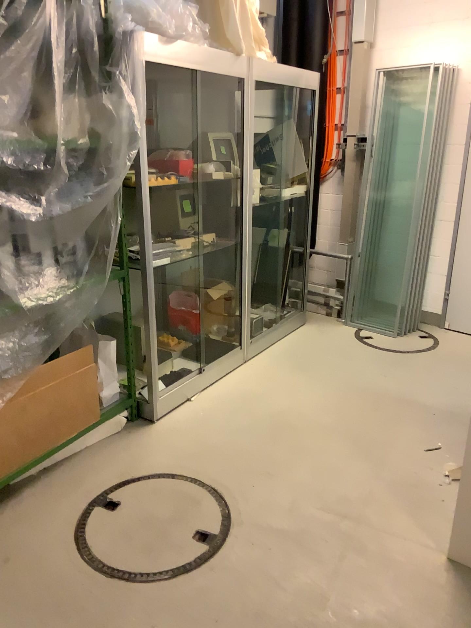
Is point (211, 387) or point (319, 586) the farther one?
point (211, 387)

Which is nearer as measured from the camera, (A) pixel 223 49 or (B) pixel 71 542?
(B) pixel 71 542

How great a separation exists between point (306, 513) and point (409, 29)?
3.73 meters

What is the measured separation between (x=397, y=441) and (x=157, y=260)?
165cm

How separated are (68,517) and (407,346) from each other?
279 centimetres

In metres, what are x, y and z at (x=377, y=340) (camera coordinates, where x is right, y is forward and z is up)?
(1.13, 4.11, -0.27)

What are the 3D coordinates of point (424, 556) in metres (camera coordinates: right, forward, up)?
(0.73, 2.01, -0.96)

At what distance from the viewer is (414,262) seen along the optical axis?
430cm

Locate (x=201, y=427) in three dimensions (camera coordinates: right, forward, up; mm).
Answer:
(-189, 2945, -677)

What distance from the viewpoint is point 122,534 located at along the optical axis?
2.12 m

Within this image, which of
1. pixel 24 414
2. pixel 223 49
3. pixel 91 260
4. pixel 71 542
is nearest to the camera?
pixel 71 542

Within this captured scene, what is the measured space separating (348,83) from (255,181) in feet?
5.72

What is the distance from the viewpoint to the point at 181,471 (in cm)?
254

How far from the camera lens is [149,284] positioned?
9.49 ft

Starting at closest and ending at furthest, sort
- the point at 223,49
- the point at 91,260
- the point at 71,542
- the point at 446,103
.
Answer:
the point at 71,542, the point at 91,260, the point at 223,49, the point at 446,103

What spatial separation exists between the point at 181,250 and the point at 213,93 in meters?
1.74

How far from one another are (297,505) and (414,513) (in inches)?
19.8

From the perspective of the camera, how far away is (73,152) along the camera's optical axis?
7.39ft

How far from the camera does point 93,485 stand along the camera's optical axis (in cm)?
242

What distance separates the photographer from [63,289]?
7.73 feet

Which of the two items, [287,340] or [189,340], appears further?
[287,340]

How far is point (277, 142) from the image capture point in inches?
164

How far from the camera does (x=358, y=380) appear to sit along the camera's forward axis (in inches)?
137
